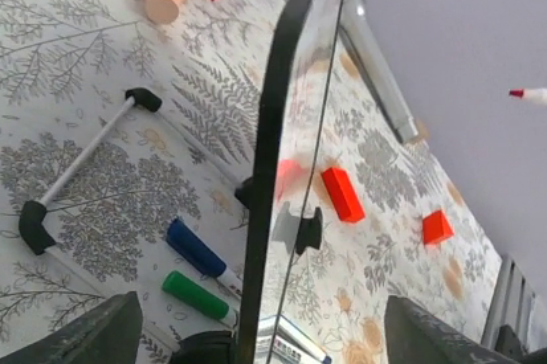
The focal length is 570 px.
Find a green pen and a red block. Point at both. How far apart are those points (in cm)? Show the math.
Green pen: pixel (180, 285), depth ≈ 31.1 cm
Red block: pixel (341, 191), depth ≈ 51.1 cm
Difference in the image plane ≈ 13.2 cm
Depth difference = 51.1 - 31.1 = 20.0 cm
Total distance = √(difference in the image plane² + depth difference²) = √(13.2² + 20.0²) = 24.0 cm
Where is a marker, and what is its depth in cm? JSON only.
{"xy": [180, 237], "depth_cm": 32.9}
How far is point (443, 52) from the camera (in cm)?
81.5
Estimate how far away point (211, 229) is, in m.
0.367
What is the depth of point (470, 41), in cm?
79.5
